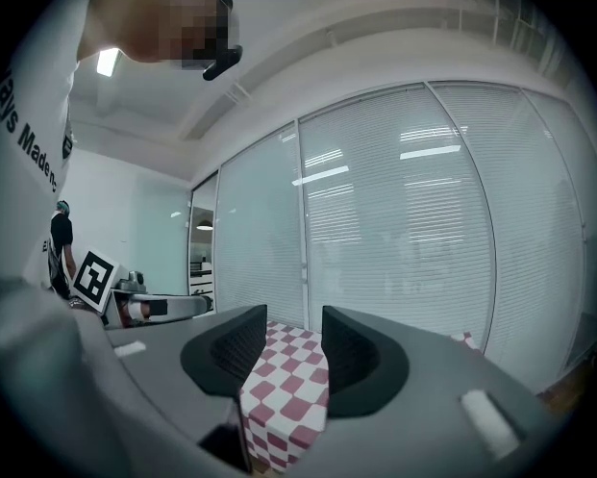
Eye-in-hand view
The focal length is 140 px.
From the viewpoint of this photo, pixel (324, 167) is 96.1cm away.
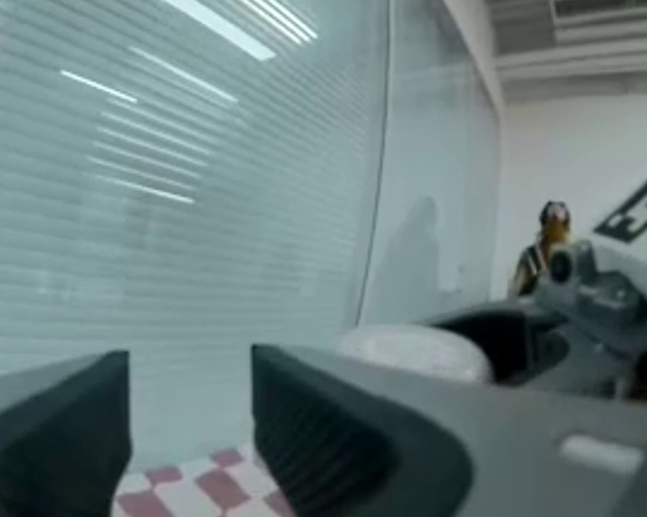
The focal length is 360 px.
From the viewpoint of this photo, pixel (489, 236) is 283.4cm away.
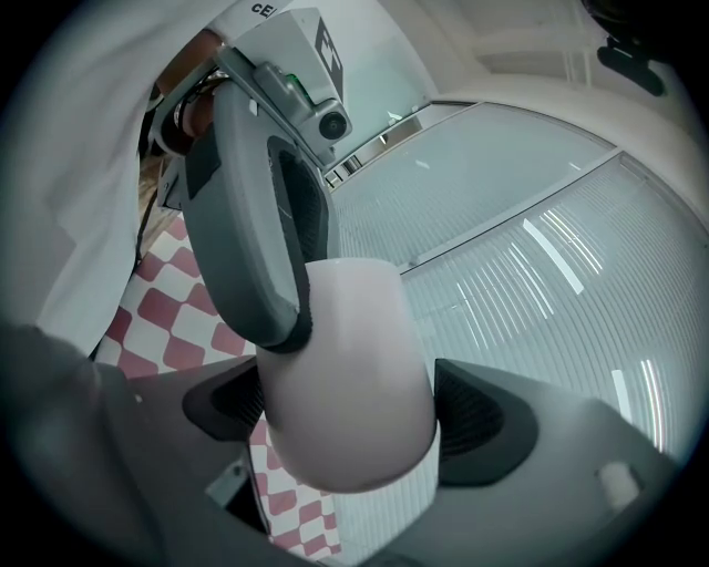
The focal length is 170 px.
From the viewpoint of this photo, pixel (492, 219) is 45.2cm away.
